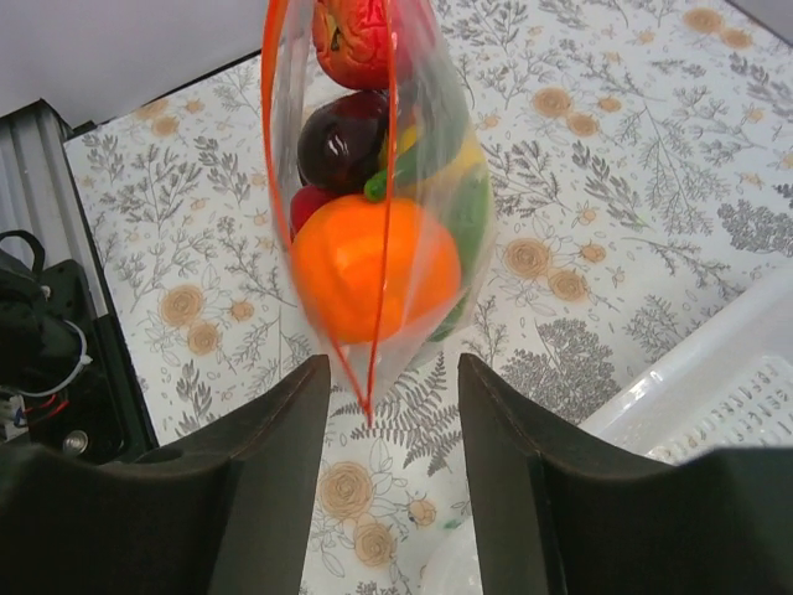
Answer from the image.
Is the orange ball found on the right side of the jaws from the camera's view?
no
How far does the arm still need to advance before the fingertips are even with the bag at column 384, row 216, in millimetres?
75
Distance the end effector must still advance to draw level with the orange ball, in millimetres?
59
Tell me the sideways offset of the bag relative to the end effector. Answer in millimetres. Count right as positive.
-4
